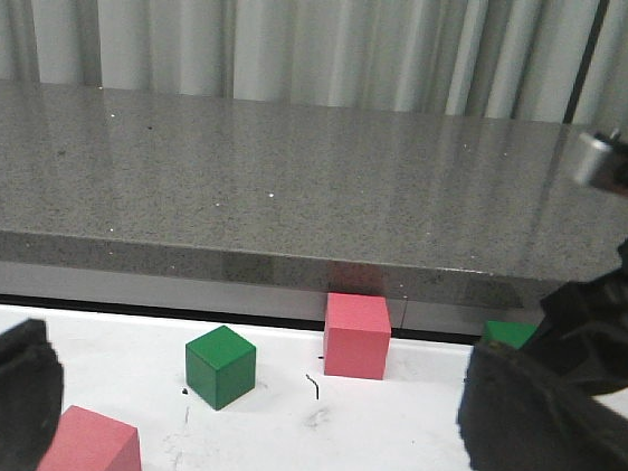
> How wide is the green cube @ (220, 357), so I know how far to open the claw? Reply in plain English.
Measured across, the green cube @ (220, 357) comes to 7.2 cm.
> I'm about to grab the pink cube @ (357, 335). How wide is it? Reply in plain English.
The width of the pink cube @ (357, 335) is 6.1 cm.
